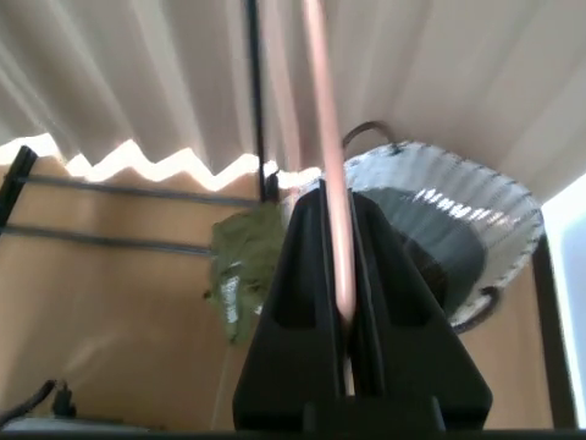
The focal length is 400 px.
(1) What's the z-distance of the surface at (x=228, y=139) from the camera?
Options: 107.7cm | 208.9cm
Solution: 107.7cm
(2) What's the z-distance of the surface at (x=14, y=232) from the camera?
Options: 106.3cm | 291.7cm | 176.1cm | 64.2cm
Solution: 106.3cm
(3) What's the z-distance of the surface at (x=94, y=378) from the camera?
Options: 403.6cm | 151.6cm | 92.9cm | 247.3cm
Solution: 92.9cm
